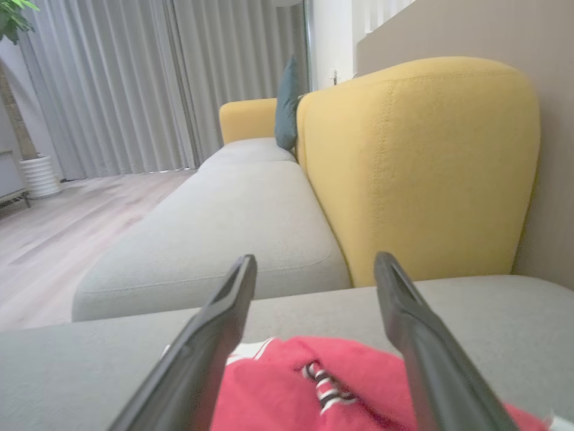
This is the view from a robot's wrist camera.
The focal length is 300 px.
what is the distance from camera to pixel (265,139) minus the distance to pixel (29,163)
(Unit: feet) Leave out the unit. -1.5
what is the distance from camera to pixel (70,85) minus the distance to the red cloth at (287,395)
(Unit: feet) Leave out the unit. 10.4
